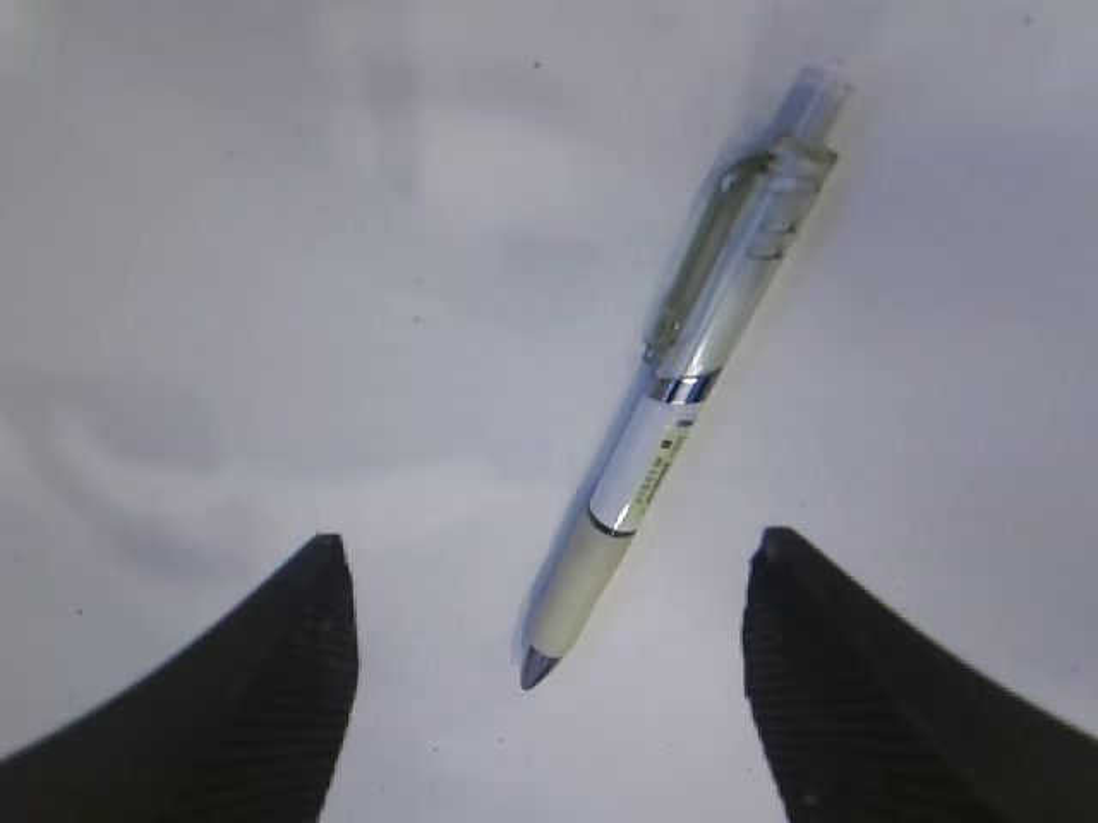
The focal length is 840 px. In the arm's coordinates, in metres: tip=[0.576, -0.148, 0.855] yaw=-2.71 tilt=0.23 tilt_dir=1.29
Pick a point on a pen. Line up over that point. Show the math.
Pen: at (764, 192)
Going straight down, the gripper lands at: (581, 347)
Error right in the image ≈ 0.031 m
Error up in the image ≈ 0.035 m
Image right, in the arm's axes = (cos(yaw), sin(yaw)) = (cos(-2.71), sin(-2.71)) = (-0.908, -0.418)
Image up, in the arm's axes = (-sin(yaw), cos(yaw)) = (0.418, -0.908)
Move = error right × image right + error up × image up = 0.031 × (-0.908, -0.418) + 0.035 × (0.418, -0.908) = (-0.014, -0.045) m
Goal = tip + move = (0.576, -0.148) + (-0.014, -0.045) = (0.562, -0.193) m
Distance to move = √((-0.014)² + (-0.045)²) = 0.047 m
Lined up already (within 0.02 m)? 0.047 ≥ 0.02, so no
